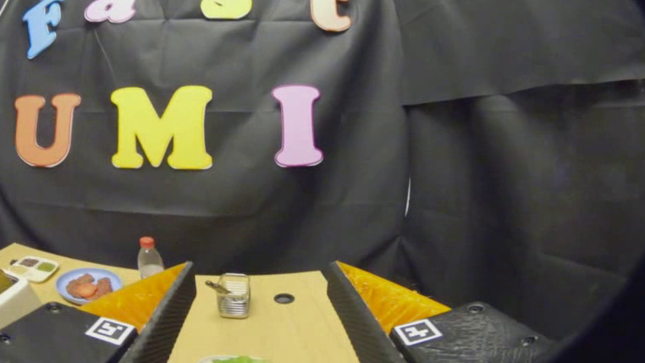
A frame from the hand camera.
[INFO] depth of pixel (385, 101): 93.2 centimetres
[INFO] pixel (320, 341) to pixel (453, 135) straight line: 73.1 centimetres
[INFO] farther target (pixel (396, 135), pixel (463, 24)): pixel (396, 135)
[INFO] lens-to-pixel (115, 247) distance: 73.8 centimetres
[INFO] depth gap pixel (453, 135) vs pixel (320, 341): 26.3 centimetres
